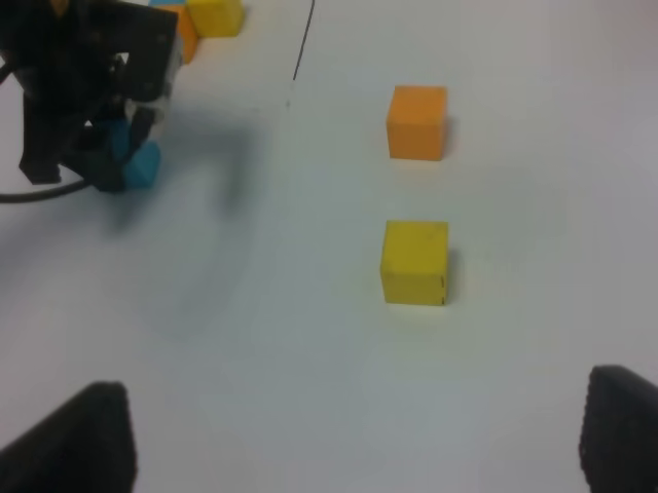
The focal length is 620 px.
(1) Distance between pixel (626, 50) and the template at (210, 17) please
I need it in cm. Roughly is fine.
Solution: around 38 cm
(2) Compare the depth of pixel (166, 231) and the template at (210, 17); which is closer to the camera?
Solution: pixel (166, 231)
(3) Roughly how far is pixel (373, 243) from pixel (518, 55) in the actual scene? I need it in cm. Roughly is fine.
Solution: around 24 cm
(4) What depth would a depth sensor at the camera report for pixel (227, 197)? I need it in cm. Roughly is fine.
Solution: around 48 cm
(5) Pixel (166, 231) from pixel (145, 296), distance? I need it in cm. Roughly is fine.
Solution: around 6 cm
